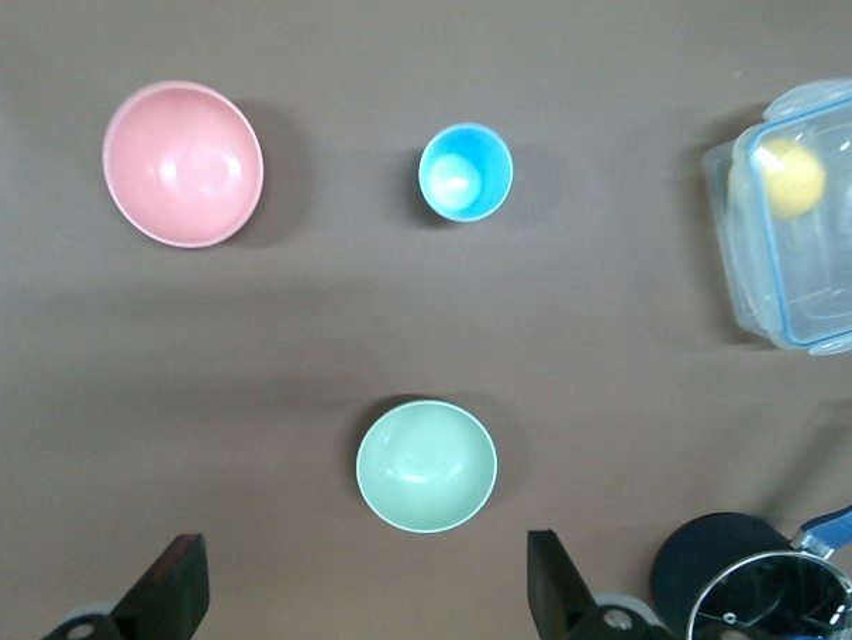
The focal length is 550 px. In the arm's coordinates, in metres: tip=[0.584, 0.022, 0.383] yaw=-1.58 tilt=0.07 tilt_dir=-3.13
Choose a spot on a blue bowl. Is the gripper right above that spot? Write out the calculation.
Blue bowl: pixel (465, 175)
Going straight down, the gripper lands at: (389, 329)
Gap right in the picture ≈ 0.073 m
Gap up in the picture ≈ 0.146 m
Picture right, in the arm's axes = (cos(yaw), sin(yaw)) = (cos(-1.58), sin(-1.58)) = (-0.009, -1.000)
Picture up, in the arm's axes = (-sin(yaw), cos(yaw)) = (1.000, -0.009)
Move = gap right × picture right + gap up × picture up = 0.073 × (-0.009, -1.000) + 0.146 × (1.000, -0.009) = (0.145, -0.074) m
Goal = tip + move = (0.584, 0.022) + (0.145, -0.074) = (0.729, -0.052) m
Distance to move = √(0.145² + (-0.074)²) = 0.163 m
Lined up (within 0.02 m)? 0.163 ≥ 0.02, so no
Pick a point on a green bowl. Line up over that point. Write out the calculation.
Green bowl: pixel (427, 464)
Going straight down, the gripper lands at: (389, 329)
Gap right in the picture ≈ 0.036 m
Gap up in the picture ≈ -0.142 m
Picture right, in the arm's axes = (cos(yaw), sin(yaw)) = (cos(-1.58), sin(-1.58)) = (-0.009, -1.000)
Picture up, in the arm's axes = (-sin(yaw), cos(yaw)) = (1.000, -0.009)
Move = gap right × picture right + gap up × picture up = 0.036 × (-0.009, -1.000) + (-0.142) × (1.000, -0.009) = (-0.142, -0.035) m
Goal = tip + move = (0.584, 0.022) + (-0.142, -0.035) = (0.442, -0.013) m
Distance to move = √((-0.142)² + (-0.035)²) = 0.146 m
Lined up already (within 0.02 m)? 0.146 ≥ 0.02, so no
